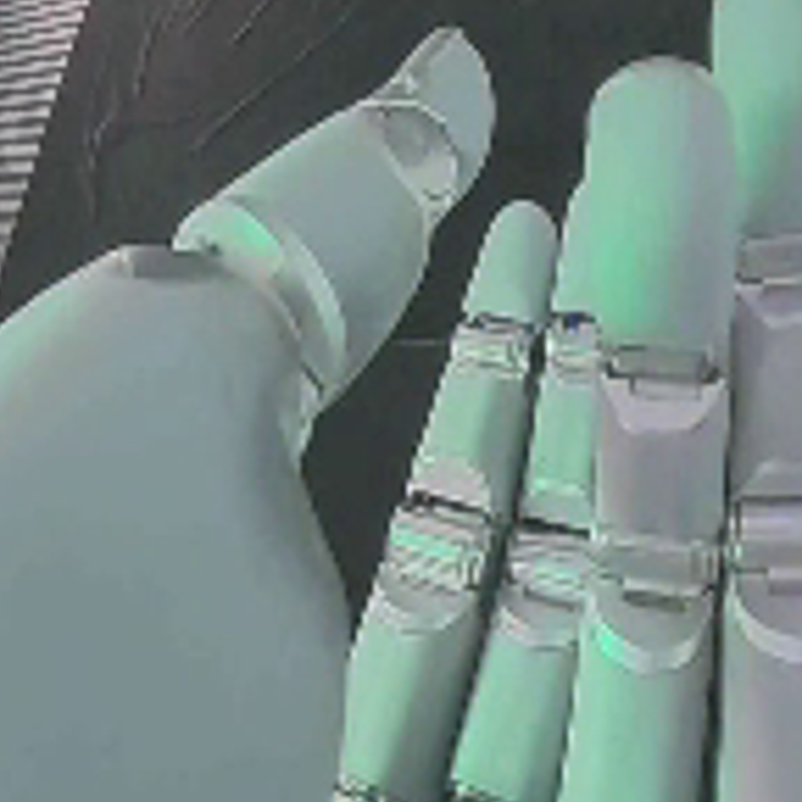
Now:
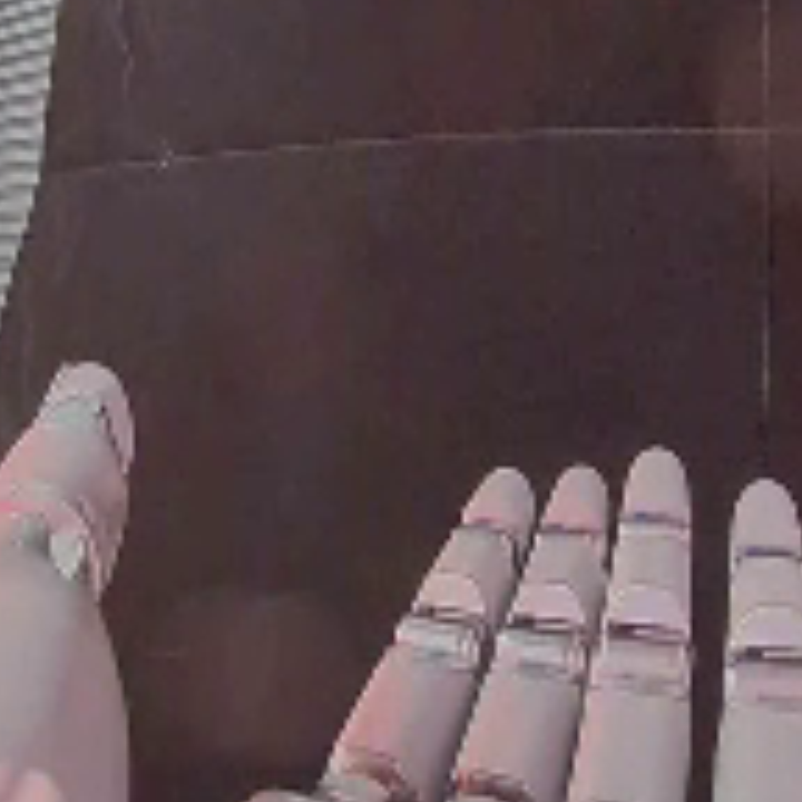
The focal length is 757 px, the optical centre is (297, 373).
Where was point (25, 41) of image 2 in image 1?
out of view
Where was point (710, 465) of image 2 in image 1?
hidden
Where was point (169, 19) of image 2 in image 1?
[135, 190]
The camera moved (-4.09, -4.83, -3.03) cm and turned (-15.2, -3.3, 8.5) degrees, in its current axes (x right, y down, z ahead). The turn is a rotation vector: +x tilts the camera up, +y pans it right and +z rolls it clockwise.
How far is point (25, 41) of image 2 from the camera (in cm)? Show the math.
Same point in image 1: out of view, so can't triangulate
Depth by eye ≈ 111.5 cm
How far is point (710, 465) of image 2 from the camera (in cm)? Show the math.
Same point in image 1: hidden, so can't triangulate
Depth by eye ≈ 62.1 cm
